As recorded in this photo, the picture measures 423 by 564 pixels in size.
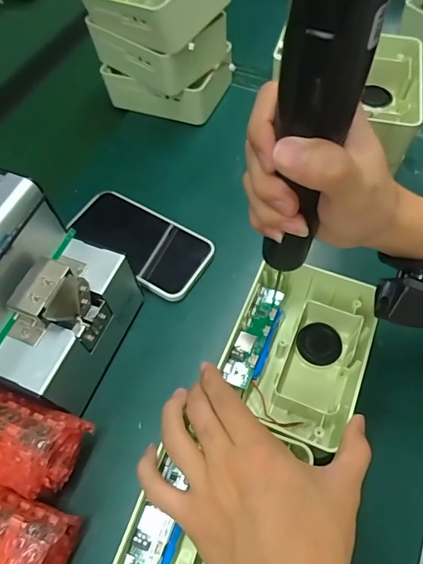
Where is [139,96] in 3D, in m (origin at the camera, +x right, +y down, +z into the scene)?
(-0.089, -0.230, 0.517)

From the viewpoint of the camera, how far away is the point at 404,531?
0.298 meters

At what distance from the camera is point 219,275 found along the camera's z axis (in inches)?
16.27

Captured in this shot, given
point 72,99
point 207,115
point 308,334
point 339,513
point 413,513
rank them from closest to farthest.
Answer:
1. point 339,513
2. point 413,513
3. point 308,334
4. point 207,115
5. point 72,99

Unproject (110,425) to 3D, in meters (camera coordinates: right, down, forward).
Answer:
(-0.085, 0.121, 0.350)

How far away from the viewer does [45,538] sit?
0.263 metres

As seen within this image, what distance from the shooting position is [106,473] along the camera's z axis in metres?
0.338

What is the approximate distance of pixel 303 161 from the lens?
191 mm

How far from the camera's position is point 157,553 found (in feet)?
0.920

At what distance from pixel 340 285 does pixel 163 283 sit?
0.539 feet

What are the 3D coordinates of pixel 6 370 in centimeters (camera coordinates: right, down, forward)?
(-14.3, 6.2, 29.2)

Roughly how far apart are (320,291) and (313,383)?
0.272 ft

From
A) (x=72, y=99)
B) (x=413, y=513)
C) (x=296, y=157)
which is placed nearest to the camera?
(x=296, y=157)

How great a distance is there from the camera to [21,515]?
0.274 meters

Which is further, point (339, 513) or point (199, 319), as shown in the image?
point (199, 319)

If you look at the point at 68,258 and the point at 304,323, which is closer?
the point at 68,258

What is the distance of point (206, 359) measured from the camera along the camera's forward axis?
1.238 feet

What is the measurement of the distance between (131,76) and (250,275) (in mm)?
286

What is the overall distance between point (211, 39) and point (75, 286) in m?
0.327

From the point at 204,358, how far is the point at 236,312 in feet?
0.176

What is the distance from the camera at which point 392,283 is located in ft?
0.872

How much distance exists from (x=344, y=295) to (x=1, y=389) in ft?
0.940

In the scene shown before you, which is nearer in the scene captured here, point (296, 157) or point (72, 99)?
point (296, 157)
